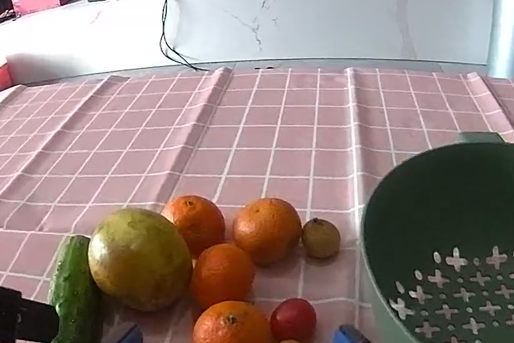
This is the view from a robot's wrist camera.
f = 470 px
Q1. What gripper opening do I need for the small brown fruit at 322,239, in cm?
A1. Approximately 3 cm.

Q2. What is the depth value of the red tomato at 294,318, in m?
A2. The red tomato at 294,318 sits about 0.28 m away.

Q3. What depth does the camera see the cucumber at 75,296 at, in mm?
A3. The depth is 300 mm.

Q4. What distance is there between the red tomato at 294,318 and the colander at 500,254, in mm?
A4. About 156 mm.

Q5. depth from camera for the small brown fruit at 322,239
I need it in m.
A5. I'd say 0.33 m.

